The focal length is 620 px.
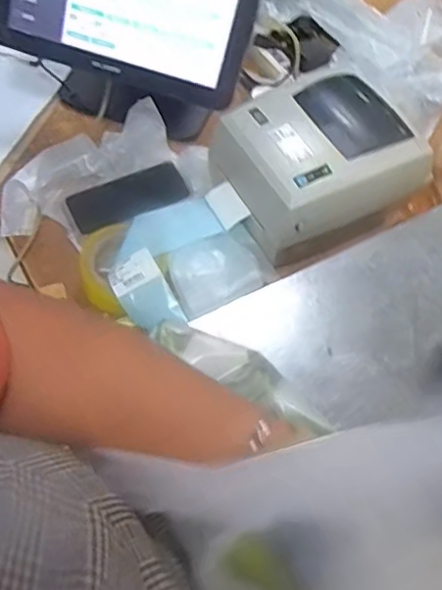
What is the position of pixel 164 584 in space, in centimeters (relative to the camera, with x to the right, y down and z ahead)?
(-2.7, 13.3, 28.9)

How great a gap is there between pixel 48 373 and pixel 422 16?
993mm

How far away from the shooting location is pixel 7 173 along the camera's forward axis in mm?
777

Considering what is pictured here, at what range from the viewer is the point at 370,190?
0.744 m

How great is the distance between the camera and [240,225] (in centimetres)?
76.9

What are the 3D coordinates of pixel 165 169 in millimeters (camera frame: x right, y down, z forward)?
(-77, -171, 835)

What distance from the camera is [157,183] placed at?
0.824 meters

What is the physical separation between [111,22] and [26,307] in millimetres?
490

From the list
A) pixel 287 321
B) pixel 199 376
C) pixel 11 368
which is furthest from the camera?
pixel 287 321

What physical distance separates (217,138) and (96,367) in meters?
0.487

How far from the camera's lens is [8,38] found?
0.716 m

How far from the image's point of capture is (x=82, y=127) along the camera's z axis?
2.739 feet

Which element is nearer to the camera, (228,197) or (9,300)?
(9,300)

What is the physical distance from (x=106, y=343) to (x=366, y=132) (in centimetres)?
58.3

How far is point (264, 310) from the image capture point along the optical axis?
25.49 inches

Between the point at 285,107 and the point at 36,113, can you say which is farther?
the point at 36,113

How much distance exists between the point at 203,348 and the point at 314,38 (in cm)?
68.9

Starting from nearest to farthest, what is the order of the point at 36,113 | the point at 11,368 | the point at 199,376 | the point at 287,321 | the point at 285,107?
1. the point at 11,368
2. the point at 199,376
3. the point at 287,321
4. the point at 285,107
5. the point at 36,113

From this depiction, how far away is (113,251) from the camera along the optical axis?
739mm

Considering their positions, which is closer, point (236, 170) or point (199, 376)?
point (199, 376)

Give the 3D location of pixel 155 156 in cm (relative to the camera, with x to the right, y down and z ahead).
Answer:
(-8.9, -18.7, 83.1)

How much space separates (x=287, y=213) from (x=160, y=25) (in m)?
0.274

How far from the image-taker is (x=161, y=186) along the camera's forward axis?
0.825 meters
